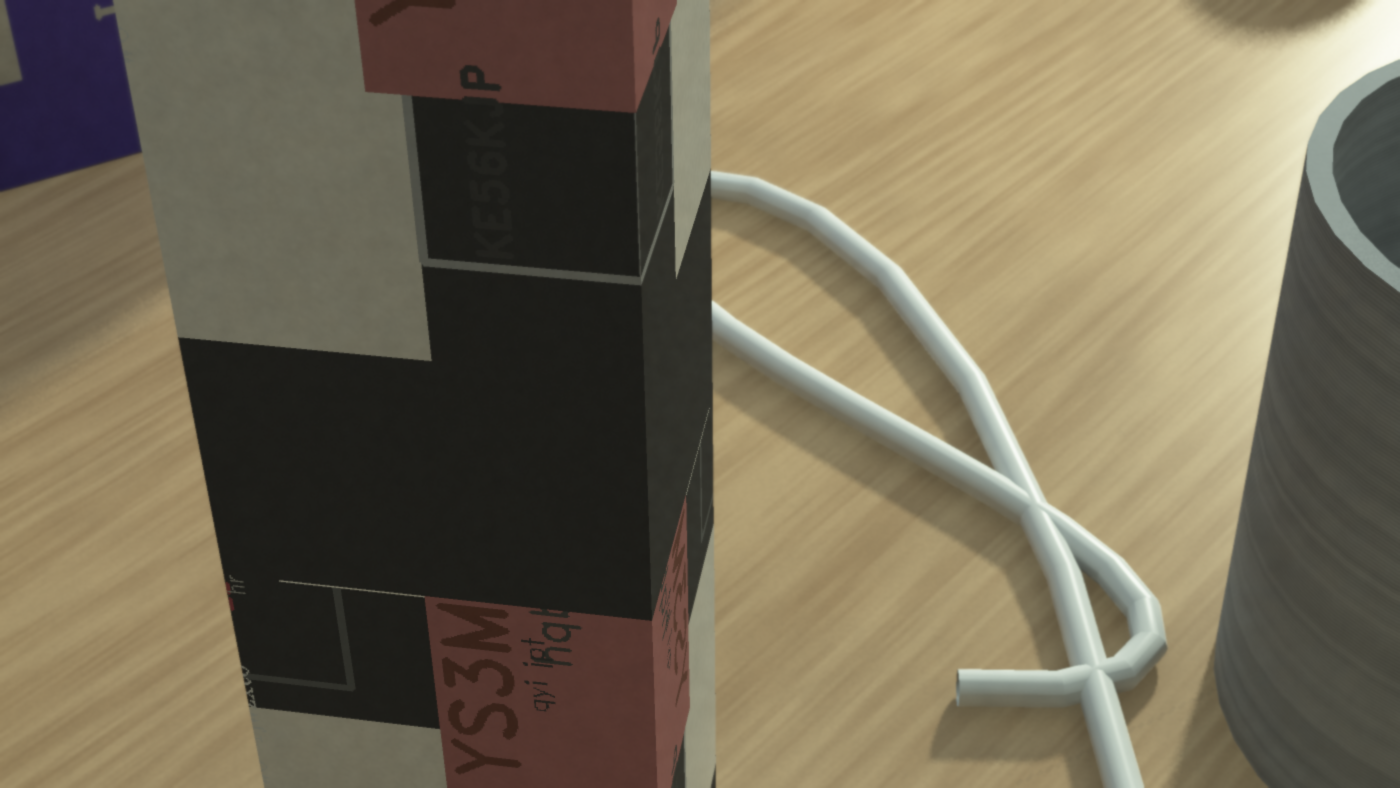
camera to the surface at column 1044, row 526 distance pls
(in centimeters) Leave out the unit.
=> 32.3
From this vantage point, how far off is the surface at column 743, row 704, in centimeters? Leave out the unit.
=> 30.1
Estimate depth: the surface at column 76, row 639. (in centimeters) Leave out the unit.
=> 31.3
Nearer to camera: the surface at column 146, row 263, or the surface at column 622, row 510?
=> surface at column 622, row 510
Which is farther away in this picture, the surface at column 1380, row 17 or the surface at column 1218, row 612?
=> surface at column 1380, row 17
